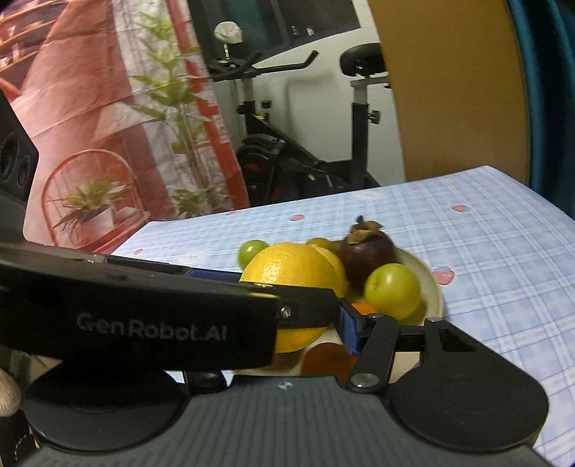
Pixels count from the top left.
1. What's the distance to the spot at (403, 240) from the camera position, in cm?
30.9
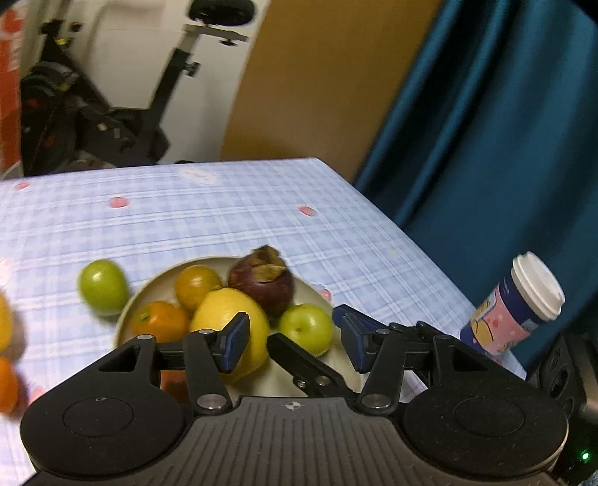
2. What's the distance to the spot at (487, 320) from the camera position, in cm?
25.5
